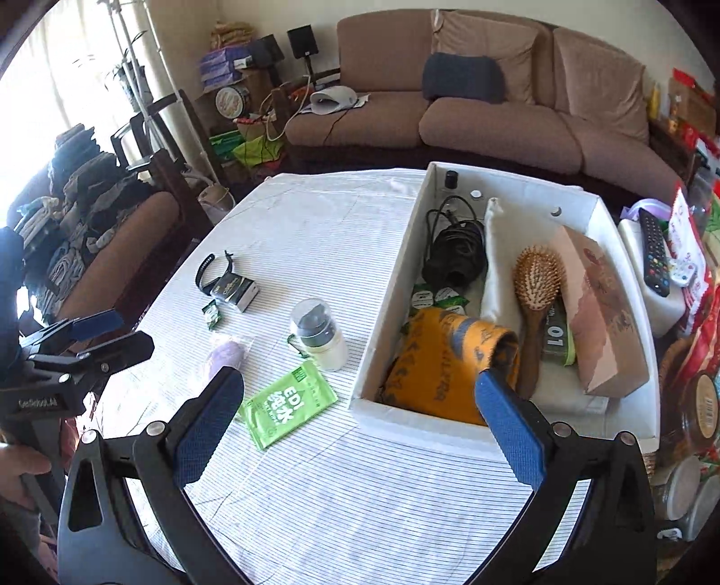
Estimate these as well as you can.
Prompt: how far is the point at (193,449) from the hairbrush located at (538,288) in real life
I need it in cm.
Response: approximately 35.0 centimetres

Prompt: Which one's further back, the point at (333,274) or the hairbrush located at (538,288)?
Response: the point at (333,274)

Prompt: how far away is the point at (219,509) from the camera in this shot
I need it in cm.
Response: approximately 23.1 centimetres

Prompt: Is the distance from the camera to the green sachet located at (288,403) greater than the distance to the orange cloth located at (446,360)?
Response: yep

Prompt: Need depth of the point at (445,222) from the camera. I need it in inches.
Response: approximately 16.3 inches

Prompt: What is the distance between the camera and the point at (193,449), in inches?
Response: approximately 2.6 inches

